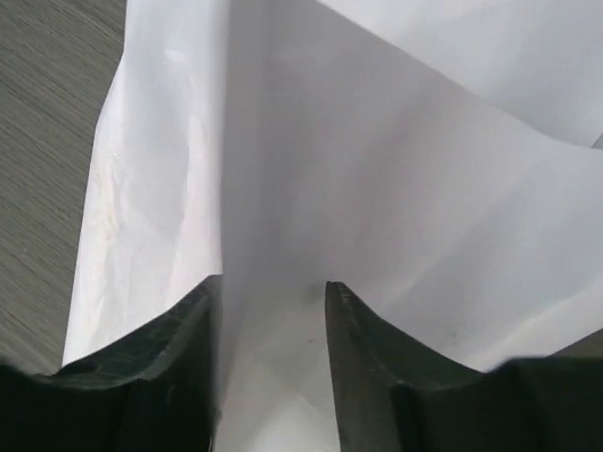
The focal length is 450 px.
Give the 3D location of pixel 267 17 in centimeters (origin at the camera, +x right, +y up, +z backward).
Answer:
(-1.6, 10.0, -21.4)

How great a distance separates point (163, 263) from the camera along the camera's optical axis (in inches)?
8.85

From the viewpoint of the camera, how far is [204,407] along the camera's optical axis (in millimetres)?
106

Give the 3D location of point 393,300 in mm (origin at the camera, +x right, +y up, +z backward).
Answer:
(44, -35, -213)

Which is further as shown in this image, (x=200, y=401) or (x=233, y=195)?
(x=233, y=195)

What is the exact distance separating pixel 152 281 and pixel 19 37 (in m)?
0.174

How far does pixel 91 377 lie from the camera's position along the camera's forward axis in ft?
0.214

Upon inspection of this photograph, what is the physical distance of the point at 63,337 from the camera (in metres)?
0.273

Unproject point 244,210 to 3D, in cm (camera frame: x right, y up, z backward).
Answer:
(-2.8, 0.8, -21.9)

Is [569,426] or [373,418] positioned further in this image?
[373,418]

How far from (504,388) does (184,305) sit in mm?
89

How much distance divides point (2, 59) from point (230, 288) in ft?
0.675

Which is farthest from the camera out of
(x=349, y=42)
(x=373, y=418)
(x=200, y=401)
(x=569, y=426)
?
(x=349, y=42)

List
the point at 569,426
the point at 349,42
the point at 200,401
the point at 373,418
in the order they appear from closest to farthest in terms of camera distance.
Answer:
1. the point at 569,426
2. the point at 373,418
3. the point at 200,401
4. the point at 349,42

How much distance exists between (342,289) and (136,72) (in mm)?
155

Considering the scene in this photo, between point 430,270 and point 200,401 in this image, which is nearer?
point 200,401

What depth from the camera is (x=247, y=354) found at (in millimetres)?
201

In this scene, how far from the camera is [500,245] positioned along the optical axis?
0.212 metres

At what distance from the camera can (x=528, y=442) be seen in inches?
1.33

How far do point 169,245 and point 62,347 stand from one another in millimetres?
119

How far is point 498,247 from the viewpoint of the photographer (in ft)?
0.696

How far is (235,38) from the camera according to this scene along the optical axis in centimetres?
21.3

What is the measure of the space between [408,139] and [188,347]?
0.155m
